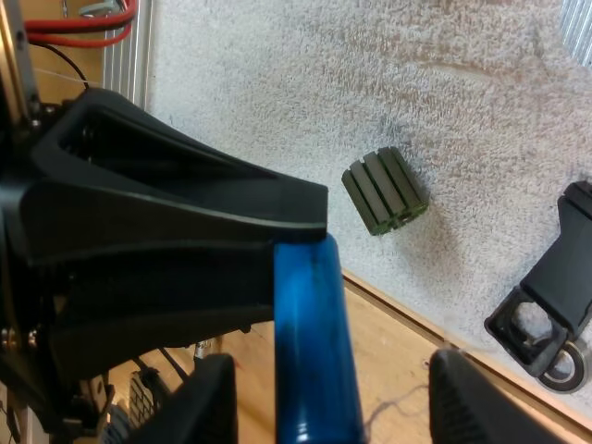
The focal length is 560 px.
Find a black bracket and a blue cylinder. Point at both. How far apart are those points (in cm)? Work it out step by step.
Black bracket: pixel (558, 282), depth ~ 28.1 cm
Blue cylinder: pixel (317, 398), depth ~ 11.4 cm
Offset in the image plane ~ 12.4 cm
Depth offset = 28.1 - 11.4 = 16.7 cm
Total distance = sqrt(offset in the image plane**2 + depth offset**2) = sqrt(12.4**2 + 16.7**2) = 20.8 cm
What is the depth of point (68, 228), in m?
0.135
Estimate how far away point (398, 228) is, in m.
0.361
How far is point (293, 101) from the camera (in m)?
0.425
